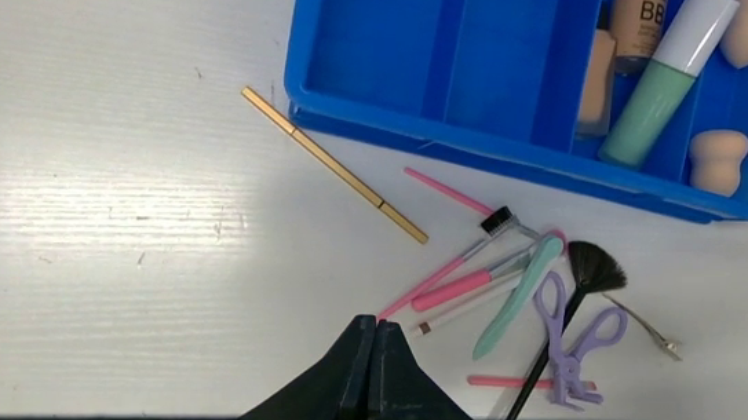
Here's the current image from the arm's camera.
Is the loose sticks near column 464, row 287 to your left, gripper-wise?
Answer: no
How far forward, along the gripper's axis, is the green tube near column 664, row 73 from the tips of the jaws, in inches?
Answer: 9.4 in
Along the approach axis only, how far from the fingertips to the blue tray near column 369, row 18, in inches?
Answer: 10.6 in
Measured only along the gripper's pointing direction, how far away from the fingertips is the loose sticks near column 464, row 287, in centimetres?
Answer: 15.0 cm
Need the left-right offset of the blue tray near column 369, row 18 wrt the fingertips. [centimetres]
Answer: 1.3 cm to the left
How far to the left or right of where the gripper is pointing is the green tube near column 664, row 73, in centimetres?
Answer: 17.8 cm to the right
